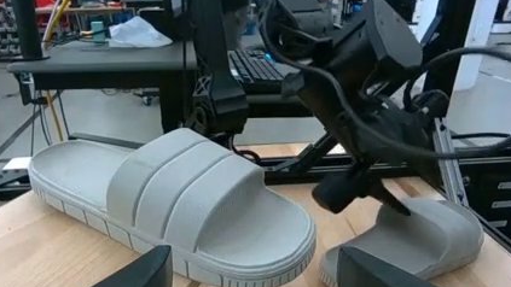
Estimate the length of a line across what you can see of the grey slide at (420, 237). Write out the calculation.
Physical size ~ 19.2 cm
Opposite edges: (328, 250), (481, 230)
Apparent size = sqrt((481 - 328)**2 + (250 - 230)**2) = 154 px
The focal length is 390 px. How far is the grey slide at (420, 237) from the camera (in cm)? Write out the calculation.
Distance from the camera = focal length * physical size / apparent size = 390 * 19.2 / 154 = 48.6 cm
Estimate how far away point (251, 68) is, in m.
1.041
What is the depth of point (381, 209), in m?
0.507
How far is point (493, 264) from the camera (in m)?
0.481
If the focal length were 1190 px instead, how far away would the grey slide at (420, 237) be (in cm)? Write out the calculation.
Distance from the camera = focal length * physical size / apparent size = 1190 * 19.2 / 154 = 148.4 cm
